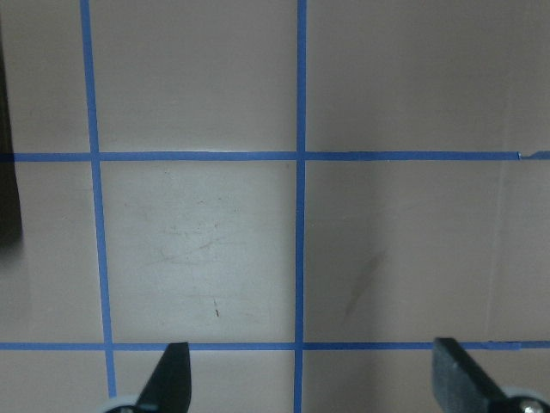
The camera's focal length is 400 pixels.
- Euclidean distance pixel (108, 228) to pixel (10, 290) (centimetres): 15.0
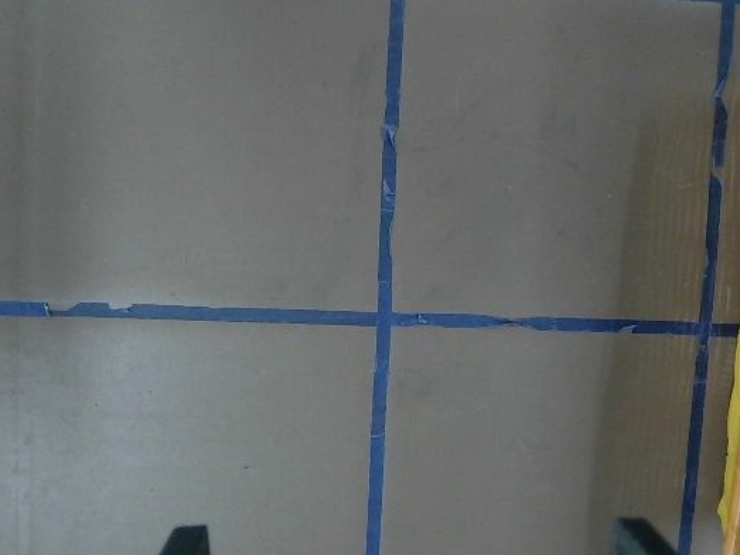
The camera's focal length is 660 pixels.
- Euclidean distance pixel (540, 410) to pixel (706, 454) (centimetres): 13.3
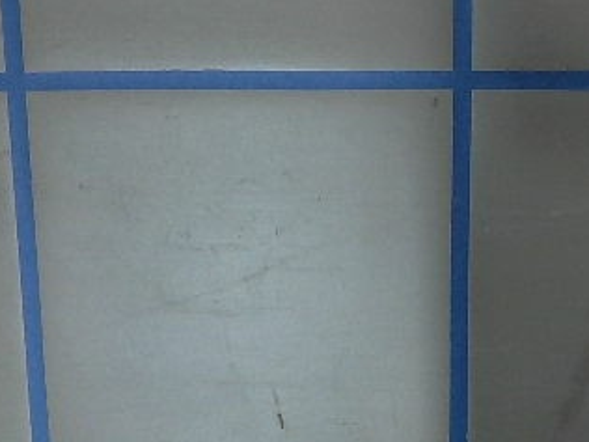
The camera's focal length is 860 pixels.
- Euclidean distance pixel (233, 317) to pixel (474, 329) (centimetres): 13.6
